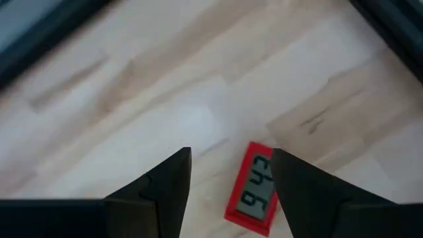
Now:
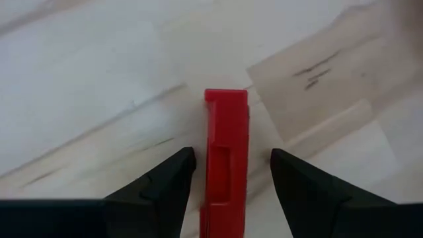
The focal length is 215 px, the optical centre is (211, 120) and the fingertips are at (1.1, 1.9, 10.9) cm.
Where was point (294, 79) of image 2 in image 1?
[299, 128]
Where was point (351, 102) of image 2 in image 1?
[346, 139]
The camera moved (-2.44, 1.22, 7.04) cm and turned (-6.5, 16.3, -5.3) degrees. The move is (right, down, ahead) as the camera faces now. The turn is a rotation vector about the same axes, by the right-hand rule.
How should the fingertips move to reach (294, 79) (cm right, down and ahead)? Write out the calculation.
Same point in image 1: (299, 128)
Lens distortion: small
With the camera's turn undone = (299, 128) rotated by (6.5, -16.3, 5.3) degrees = (234, 109)
Shift in x = 234 − 294 = -60 px
Pixels from centre = 234 − 211 = 23 px
Depth = (focal length × move right − pixels from centre × move ahead) / shift = (215 × (-2.44) − 23 × 7.04) / (-60) = (-524.6 − 161.92) / (-60) = -686.52 / (-60) = 11.4 cm
Right of the camera = (x − centre x) × depth / focal length = (294 − 211) × 11.4 / 215 = 4.4 cm
Down from the camera = (y − centre y) × depth / focal length = (79 − 120) × 11.4 / 215 = -2.2 cm
From the fingertips = (right, down, depth) − fingertips = (4.4, -2.2, 11.4) − (1.1, 1.9, 10.9) = (3.3, -4.1, 0.5) cm
Between the fingers? no
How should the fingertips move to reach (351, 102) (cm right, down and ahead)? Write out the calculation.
Same point in image 1: (346, 139)
Lens distortion: small
With the camera's turn undone = (346, 139) rotated by (6.5, -16.3, 5.3) degrees = (271, 122)
Shift in x = 271 − 351 = -80 px
Pixels from centre = 271 − 211 = 60 px
Depth = (focal length × move right − pixels from centre × move ahead) / shift = (215 × (-2.44) − 60 × 7.04) / (-80) = (-524.6 − 422.4) / (-80) = -947 / (-80) = 11.8 cm
Right of the camera = (x − centre x) × depth / focal length = (351 − 211) × 11.8 / 215 = 7.7 cm
Down from the camera = (y − centre y) × depth / focal length = (102 − 120) × 11.8 / 215 = -1.0 cm
From the fingertips = (right, down, depth) − fingertips = (7.7, -1.0, 11.8) − (1.1, 1.9, 10.9) = (6.6, -2.9, 0.9) cm
Between the fingers? no
